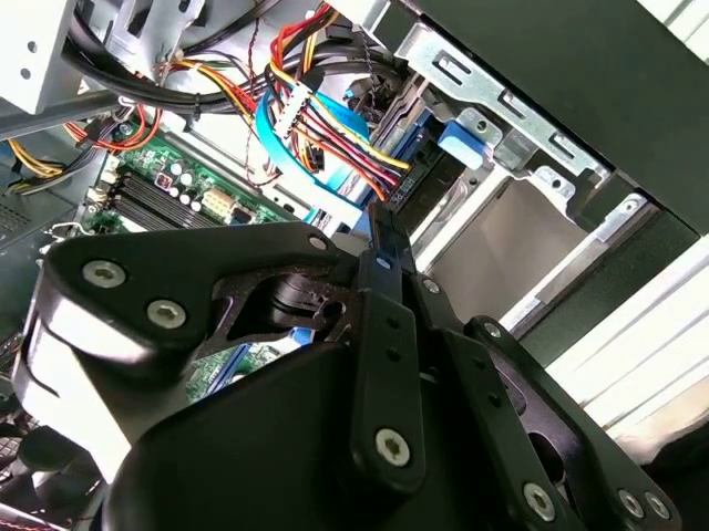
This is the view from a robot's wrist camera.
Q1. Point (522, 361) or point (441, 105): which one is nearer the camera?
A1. Pretty sure it's point (522, 361).

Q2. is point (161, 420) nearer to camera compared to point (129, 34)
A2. Yes.

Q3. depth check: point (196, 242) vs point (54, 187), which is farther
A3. Point (54, 187), I'd say.

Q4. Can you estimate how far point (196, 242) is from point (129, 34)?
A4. 209 millimetres or so.

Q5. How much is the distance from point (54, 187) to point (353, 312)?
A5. Roughly 340 millimetres in a straight line.

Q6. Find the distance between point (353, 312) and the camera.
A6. It's about 100 millimetres away.

